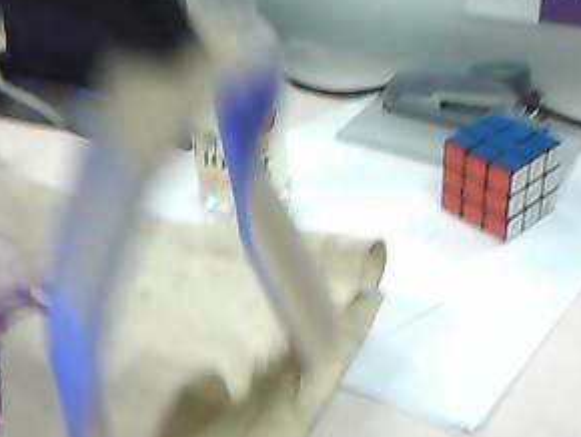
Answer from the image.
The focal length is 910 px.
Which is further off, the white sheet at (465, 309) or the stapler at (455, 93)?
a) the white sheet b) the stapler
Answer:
b) the stapler
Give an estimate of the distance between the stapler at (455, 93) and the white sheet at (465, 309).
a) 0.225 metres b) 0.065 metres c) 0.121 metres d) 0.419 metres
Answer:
a) 0.225 metres
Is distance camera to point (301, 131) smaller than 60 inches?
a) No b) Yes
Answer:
b) Yes
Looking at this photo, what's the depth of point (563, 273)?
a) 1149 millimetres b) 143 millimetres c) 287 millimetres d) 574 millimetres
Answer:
d) 574 millimetres
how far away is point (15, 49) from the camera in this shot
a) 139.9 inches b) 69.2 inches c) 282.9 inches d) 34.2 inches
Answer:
d) 34.2 inches
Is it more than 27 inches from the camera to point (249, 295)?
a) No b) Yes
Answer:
a) No
